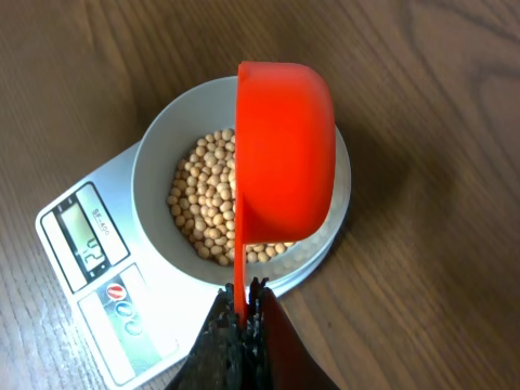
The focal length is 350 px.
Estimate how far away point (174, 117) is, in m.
0.21
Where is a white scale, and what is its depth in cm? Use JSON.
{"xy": [141, 303], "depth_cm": 24.6}
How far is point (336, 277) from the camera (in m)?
0.25
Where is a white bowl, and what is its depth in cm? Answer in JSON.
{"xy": [198, 114], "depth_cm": 21.8}
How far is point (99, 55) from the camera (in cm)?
32.0
